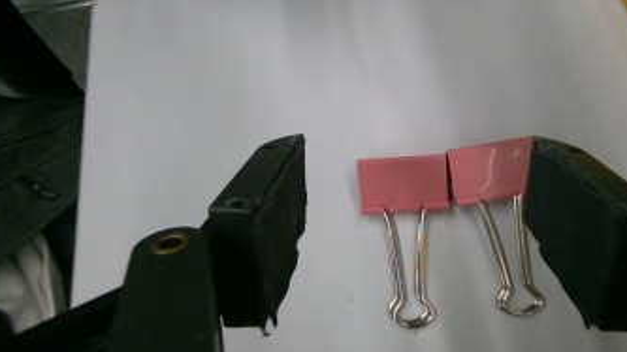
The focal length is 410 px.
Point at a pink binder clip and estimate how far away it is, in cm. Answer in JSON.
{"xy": [401, 181], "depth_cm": 19.1}
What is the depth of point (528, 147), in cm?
18.9
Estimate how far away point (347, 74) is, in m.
0.232
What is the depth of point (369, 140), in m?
0.216
